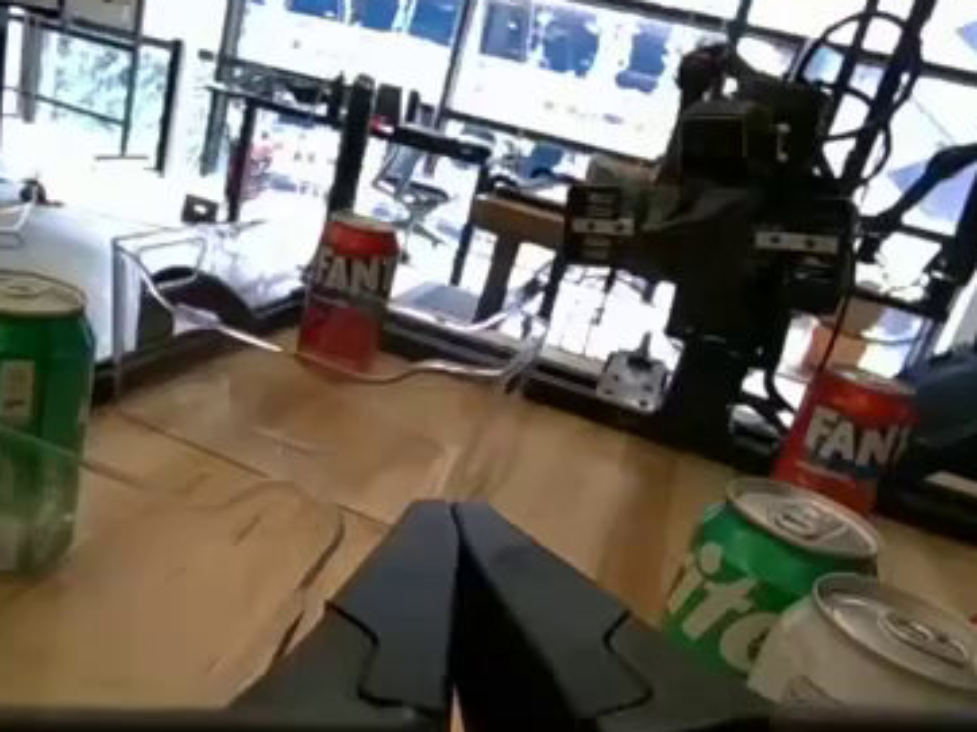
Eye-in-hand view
> Which side of the silver can at column 835, row 638 are the gripper jaws on in the image, right or left?
Left
> Which way sideways should the green can at column 9, row 374 move so that it sits halfway across the photo horizontally?
Right
> Judging by the image, which way, down or up, should the silver can at column 835, row 638 go to reach the green can at column 9, row 374?
Up
> If the camera-carrying gripper advances 8 in, do the fingertips stop short of the point even with the silver can at column 835, row 638? Answer yes or no.
No
